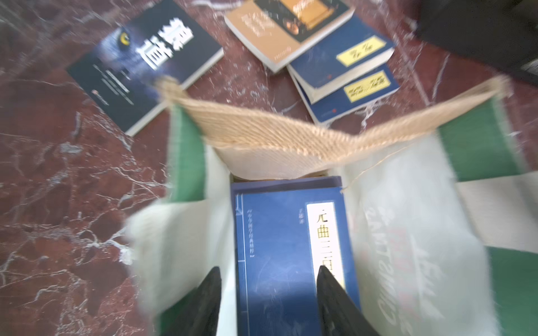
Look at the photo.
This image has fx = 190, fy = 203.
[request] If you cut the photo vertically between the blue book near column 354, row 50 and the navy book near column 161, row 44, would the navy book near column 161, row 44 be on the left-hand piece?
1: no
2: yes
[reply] 2: yes
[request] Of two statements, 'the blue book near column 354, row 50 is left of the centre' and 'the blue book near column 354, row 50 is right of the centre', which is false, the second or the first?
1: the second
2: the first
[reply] 2: the first
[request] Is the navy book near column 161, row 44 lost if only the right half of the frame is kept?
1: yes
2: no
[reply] 1: yes
